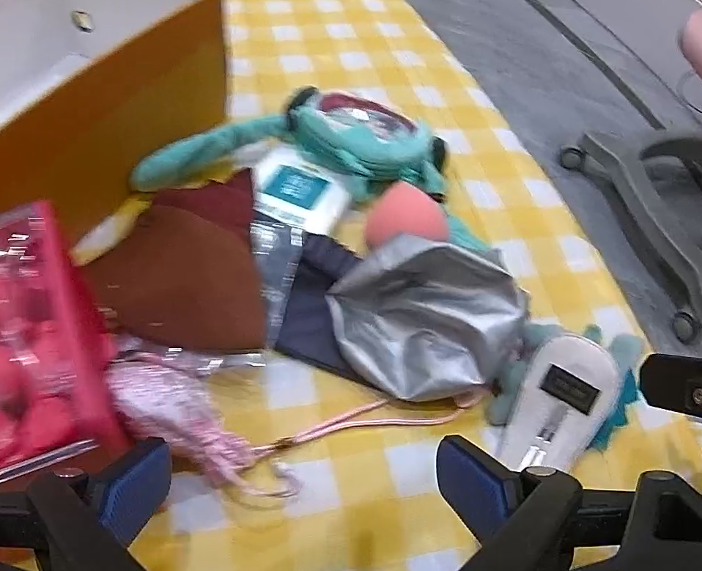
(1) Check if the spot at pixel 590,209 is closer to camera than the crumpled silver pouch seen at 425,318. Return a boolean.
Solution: False
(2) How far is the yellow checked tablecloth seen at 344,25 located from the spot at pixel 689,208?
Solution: 37.4 inches.
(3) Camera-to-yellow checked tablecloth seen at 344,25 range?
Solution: 20.9 inches.
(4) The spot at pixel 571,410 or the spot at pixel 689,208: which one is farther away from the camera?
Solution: The spot at pixel 689,208.
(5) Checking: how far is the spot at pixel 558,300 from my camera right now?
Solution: 13.8 inches.
